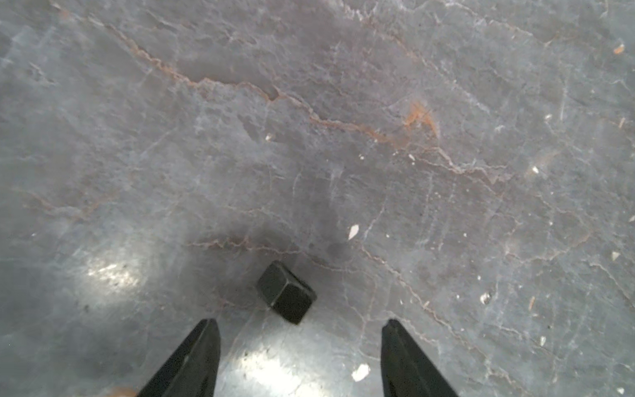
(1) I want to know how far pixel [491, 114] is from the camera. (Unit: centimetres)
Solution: 14.5 centimetres
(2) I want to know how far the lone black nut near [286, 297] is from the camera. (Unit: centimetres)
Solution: 9.8 centimetres
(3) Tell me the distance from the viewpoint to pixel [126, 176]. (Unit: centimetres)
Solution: 9.7 centimetres
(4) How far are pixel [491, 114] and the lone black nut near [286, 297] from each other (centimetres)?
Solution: 13.1 centimetres
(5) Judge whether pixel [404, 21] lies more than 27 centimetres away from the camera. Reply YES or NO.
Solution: NO
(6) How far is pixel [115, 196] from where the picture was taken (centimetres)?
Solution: 9.6 centimetres
